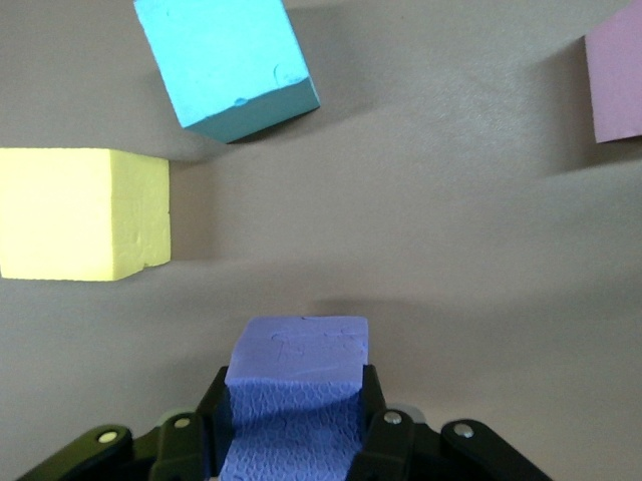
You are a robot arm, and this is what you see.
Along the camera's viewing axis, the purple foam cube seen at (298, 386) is 135 mm out.
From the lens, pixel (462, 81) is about 216 mm away.
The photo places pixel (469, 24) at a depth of 212 mm.
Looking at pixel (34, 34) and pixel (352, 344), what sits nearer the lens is pixel (352, 344).
